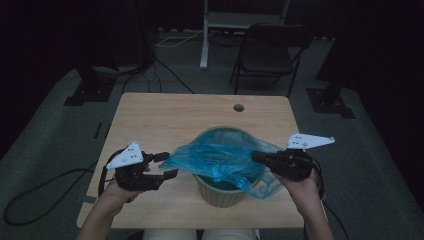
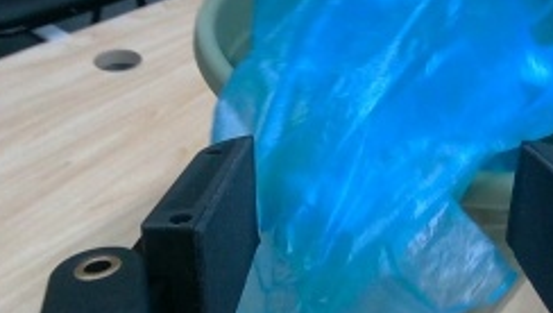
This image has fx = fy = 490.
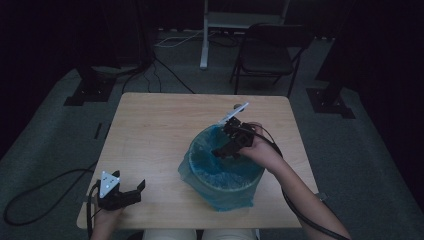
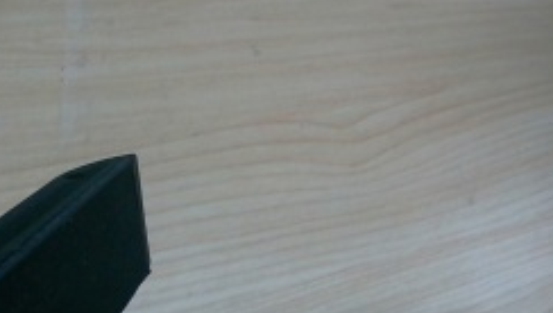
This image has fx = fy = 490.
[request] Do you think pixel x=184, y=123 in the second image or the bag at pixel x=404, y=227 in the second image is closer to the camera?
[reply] the bag at pixel x=404, y=227 in the second image
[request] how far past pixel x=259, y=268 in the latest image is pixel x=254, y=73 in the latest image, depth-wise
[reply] 8.5 cm
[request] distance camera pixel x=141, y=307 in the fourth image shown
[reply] 16.7 cm
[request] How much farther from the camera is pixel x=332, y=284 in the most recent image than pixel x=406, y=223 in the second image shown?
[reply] 3.9 cm
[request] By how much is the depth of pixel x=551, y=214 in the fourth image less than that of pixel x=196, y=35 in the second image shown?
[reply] 3.3 cm
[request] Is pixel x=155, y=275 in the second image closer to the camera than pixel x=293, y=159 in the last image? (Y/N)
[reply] Y
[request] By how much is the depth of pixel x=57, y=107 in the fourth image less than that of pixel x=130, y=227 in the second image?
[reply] 14.4 cm
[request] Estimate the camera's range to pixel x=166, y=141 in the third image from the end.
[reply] 46.9 cm
